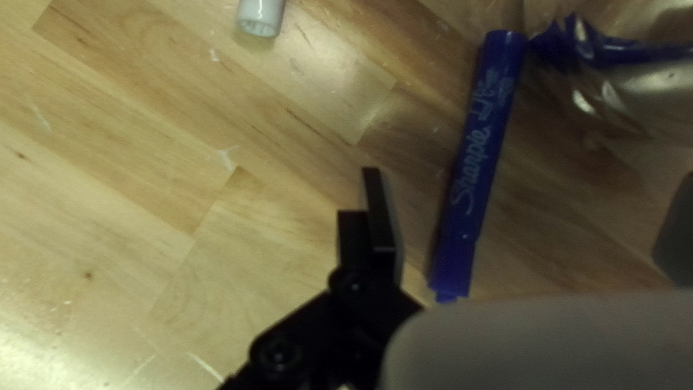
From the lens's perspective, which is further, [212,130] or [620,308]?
[212,130]

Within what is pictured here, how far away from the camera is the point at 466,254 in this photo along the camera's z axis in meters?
0.216

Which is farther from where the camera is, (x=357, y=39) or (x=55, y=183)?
(x=357, y=39)

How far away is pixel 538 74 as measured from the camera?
0.784 feet

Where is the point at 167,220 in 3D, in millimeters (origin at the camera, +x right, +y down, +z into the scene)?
(-74, 10, 197)

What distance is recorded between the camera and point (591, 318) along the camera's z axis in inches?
3.02

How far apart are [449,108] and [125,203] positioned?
147 mm

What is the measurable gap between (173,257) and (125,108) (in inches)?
2.49

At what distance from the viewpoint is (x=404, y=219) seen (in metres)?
0.223

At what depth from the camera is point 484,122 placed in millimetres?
216

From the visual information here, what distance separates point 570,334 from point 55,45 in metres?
0.201

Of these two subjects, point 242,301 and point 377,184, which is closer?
point 377,184

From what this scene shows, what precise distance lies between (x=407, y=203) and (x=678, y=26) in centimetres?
11.5

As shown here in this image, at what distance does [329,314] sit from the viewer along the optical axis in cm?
10.1

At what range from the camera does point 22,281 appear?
0.183m

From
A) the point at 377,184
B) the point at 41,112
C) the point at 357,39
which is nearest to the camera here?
the point at 377,184

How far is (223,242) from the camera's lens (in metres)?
0.202

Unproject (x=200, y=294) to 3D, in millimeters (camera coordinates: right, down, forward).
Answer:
(-61, 42, 200)

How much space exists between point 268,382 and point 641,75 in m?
0.170

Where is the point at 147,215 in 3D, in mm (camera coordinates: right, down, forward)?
(-81, 8, 195)

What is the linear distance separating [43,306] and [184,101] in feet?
0.324

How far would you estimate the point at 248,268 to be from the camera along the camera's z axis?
0.673ft

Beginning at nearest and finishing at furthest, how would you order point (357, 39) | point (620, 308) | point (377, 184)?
point (620, 308) → point (377, 184) → point (357, 39)
